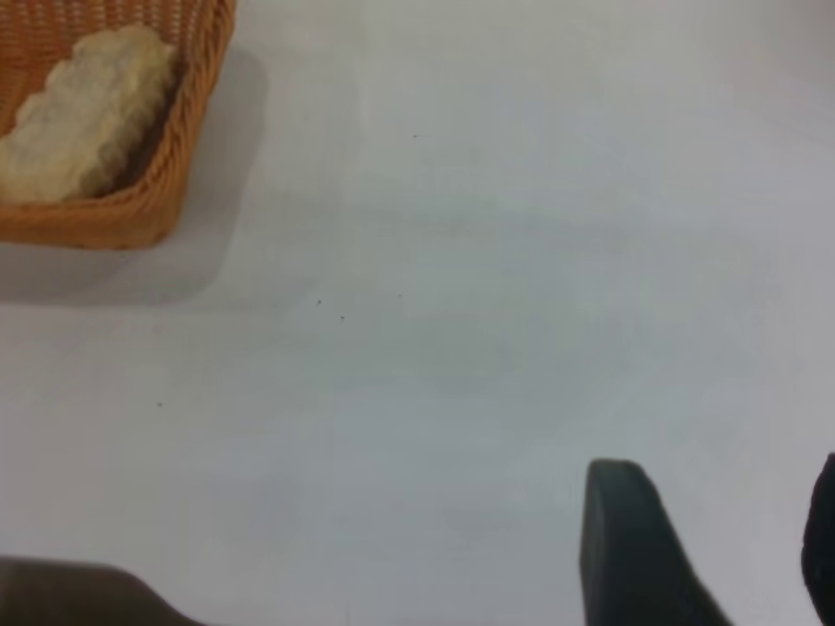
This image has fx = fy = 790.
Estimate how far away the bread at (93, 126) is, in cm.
44.2
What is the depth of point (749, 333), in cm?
47.0
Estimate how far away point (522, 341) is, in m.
0.463
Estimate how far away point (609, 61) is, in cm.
55.9
